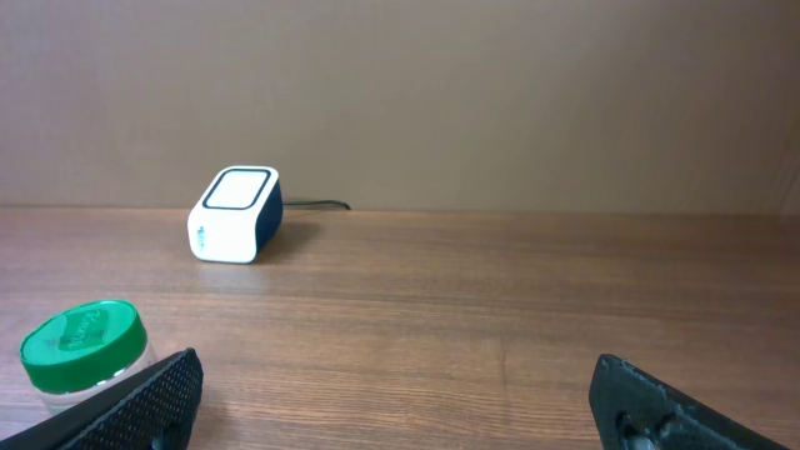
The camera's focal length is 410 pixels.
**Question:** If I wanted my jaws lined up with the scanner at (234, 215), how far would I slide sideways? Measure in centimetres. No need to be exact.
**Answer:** My estimate is 20 cm to the left.

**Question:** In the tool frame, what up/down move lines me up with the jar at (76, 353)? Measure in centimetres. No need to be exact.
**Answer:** It's 10 cm down in the gripper's frame.

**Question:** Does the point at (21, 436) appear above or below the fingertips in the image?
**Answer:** The point at (21, 436) appears below the fingertips in the image.

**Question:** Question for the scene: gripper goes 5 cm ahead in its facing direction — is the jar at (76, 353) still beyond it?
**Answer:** Yep.

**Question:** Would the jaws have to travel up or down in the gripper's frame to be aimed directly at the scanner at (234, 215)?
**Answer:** You'd move down.

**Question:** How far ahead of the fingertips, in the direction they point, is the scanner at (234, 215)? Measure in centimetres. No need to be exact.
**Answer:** 37 cm in the pointing direction.

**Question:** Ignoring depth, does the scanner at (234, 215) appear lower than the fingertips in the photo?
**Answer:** Nope.

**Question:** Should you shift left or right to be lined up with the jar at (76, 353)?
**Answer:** Confirmed: left.

